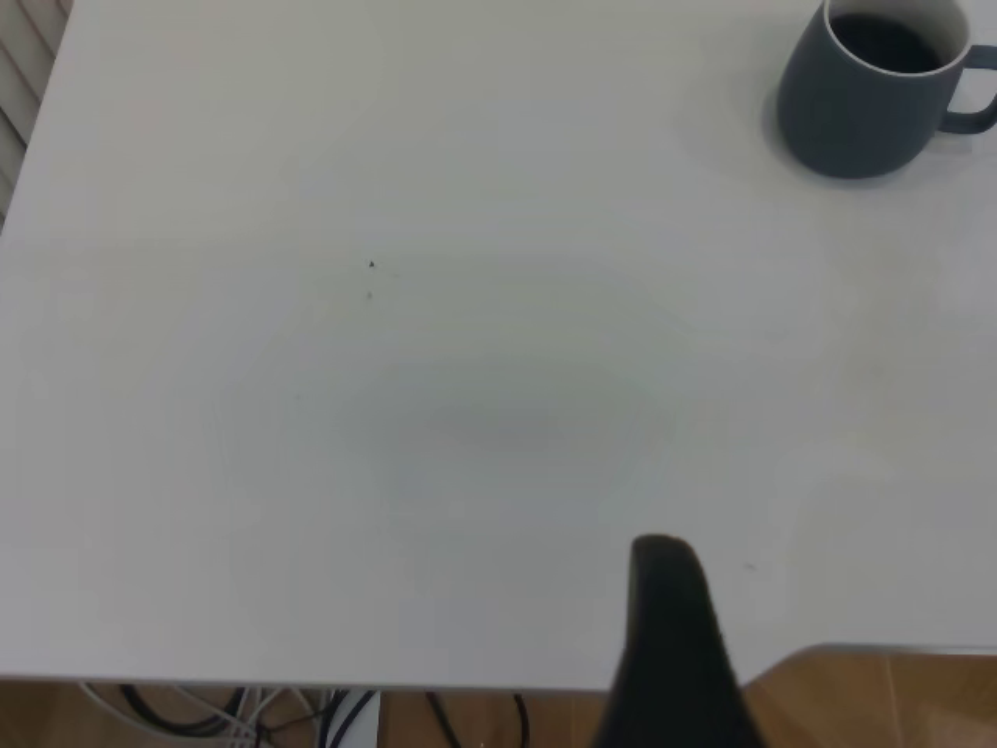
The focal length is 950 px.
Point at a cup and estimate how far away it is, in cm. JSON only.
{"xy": [865, 94], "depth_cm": 50.0}
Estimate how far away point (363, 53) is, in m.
0.600
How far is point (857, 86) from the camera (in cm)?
49.8
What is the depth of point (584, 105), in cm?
58.1
